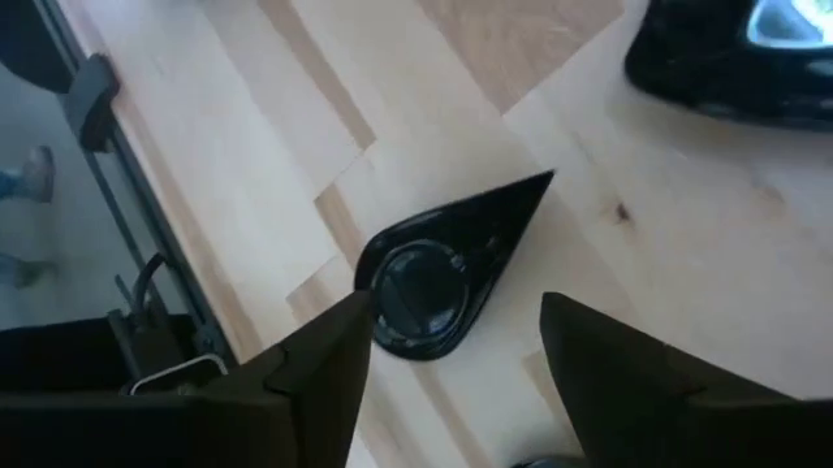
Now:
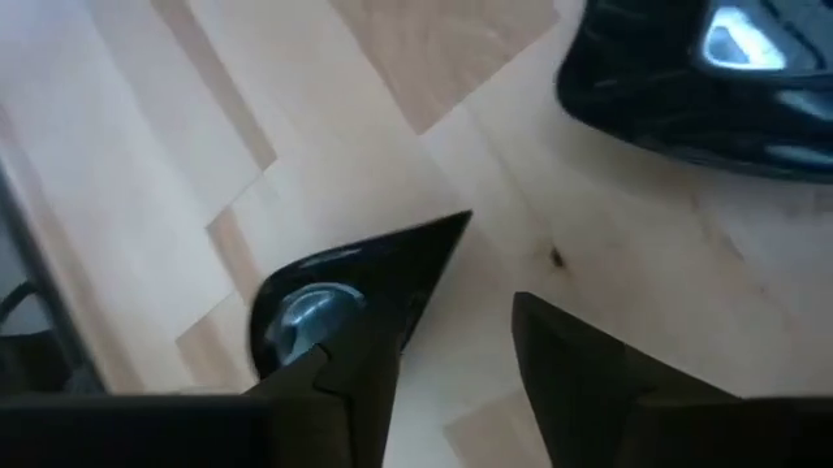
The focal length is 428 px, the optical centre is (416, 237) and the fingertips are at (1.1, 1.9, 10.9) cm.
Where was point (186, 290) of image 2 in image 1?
[295, 254]
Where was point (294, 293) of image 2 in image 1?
[397, 248]
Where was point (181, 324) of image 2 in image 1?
[291, 283]
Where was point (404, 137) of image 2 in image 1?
[488, 117]
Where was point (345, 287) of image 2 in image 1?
[438, 244]
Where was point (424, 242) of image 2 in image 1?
[510, 201]
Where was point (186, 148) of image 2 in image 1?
[295, 134]
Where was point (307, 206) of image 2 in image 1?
[403, 178]
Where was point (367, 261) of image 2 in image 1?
[457, 221]
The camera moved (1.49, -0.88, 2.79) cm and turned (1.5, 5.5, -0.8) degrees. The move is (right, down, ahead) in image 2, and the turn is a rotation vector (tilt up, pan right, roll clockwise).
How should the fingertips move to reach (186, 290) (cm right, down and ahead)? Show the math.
Same point in image 1: (295, 254)
Lens distortion: small
Corrected for the turn = (295, 254) rotated by (-1.5, -5.5, 0.8) degrees = (249, 264)
Shift in x = 249 - 186 = 63 px
Pixels from centre = 249 - 416 = -167 px
Depth = (focal length · move right - pixels from centre · move ahead) / shift = (428 · 1.49 - (-167) · 2.79) / 63 = (637.72 - (-465.93)) / 63 = 1103.65 / 63 = 17.5 cm
Right of the camera = (x - centre x) · depth / focal length = (186 - 416) · 17.5 / 428 = -9.4 cm
Down from the camera = (y - centre y) · depth / focal length = (290 - 237) · 17.5 / 428 = 2.2 cm
Offset = (right, down, depth) - fingertips = (-9.4, 2.2, 17.5) - (1.1, 1.9, 10.9) = (-10.5, 0.3, 6.6) cm
Would the fingertips close on that exact spot? no
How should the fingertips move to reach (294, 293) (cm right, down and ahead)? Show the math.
Same point in image 1: (397, 248)
Lens distortion: small
Corrected for the turn = (397, 248) rotated by (-1.5, -5.5, 0.8) degrees = (355, 259)
Shift in x = 355 - 294 = 61 px
Pixels from centre = 355 - 416 = -61 px
Depth = (focal length · move right - pixels from centre · move ahead) / shift = (428 · 1.49 - (-61) · 2.79) / 61 = (637.72 - (-170.19)) / 61 = 807.91 / 61 = 13.2 cm
Right of the camera = (x - centre x) · depth / focal length = (294 - 416) · 13.2 / 428 = -3.8 cm
Down from the camera = (y - centre y) · depth / focal length = (293 - 237) · 13.2 / 428 = 1.7 cm
Offset = (right, down, depth) - fingertips = (-3.8, 1.7, 13.2) - (1.1, 1.9, 10.9) = (-4.9, -0.2, 2.3) cm
Would the fingertips close on that exact spot? no
